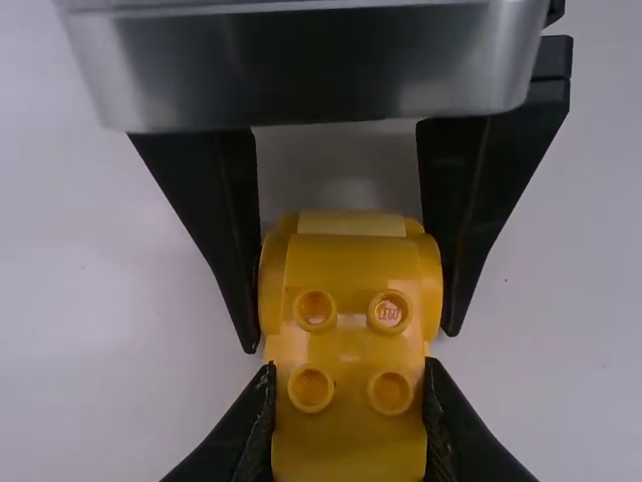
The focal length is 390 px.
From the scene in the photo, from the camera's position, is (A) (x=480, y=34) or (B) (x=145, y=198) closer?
(A) (x=480, y=34)

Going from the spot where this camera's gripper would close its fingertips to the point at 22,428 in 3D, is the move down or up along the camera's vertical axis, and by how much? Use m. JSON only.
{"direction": "down", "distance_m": 0.027}

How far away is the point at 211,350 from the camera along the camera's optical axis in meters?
0.138

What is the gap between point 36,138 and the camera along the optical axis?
16.5 centimetres

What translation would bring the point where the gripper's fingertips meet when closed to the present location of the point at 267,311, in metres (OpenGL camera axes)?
(-0.016, 0.018, -0.002)

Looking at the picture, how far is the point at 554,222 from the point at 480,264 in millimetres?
67

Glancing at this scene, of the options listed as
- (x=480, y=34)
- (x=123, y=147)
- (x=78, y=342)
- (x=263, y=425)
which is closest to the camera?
(x=480, y=34)

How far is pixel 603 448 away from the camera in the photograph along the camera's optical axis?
12.8cm

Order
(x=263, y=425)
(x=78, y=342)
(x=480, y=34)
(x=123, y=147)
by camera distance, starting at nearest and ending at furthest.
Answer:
(x=480, y=34) → (x=263, y=425) → (x=78, y=342) → (x=123, y=147)

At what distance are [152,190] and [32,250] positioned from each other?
0.050 metres

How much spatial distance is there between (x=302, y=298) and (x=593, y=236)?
0.419 ft

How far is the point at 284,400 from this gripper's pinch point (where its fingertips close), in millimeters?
15

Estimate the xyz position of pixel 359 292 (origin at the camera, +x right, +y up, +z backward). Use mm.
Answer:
(7, -11, -89)

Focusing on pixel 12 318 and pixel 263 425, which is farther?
pixel 12 318

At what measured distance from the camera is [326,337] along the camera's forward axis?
87 millimetres

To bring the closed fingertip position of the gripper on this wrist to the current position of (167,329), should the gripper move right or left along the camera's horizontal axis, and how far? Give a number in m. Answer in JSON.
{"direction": "left", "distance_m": 0.059}

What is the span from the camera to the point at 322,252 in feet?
0.312

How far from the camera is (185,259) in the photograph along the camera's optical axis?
5.83 inches

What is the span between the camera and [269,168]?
16.1cm

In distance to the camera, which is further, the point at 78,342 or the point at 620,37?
the point at 620,37

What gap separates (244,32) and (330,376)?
64 mm

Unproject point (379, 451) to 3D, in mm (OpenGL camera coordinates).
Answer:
(10, -42, -80)

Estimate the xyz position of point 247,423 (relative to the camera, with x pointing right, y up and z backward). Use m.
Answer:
(-0.014, -0.031, -0.067)

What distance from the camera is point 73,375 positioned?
13.5 cm

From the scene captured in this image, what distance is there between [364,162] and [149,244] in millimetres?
91

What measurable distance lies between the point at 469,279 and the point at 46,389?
14.4 cm

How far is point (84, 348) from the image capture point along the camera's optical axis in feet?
0.451
